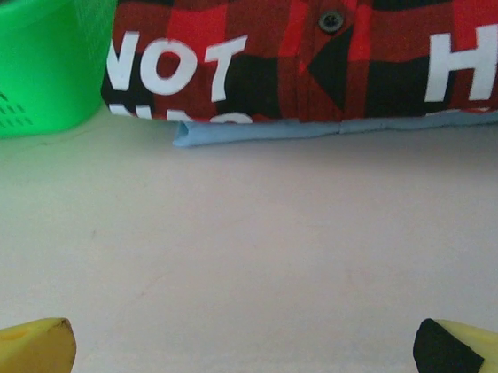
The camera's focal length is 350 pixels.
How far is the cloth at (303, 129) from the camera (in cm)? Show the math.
Actual size ~ 19.6 cm
Endpoints: (176, 135), (494, 122)
Size in pixels = sqrt((494 - 176)**2 + (135 - 122)**2) = 318 px
Distance from the camera = focal length * actual size / size in pixels = 350 * 19.6 / 318 = 21.6 cm
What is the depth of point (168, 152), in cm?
23.3
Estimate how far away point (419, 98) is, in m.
0.167
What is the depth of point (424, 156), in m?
0.199
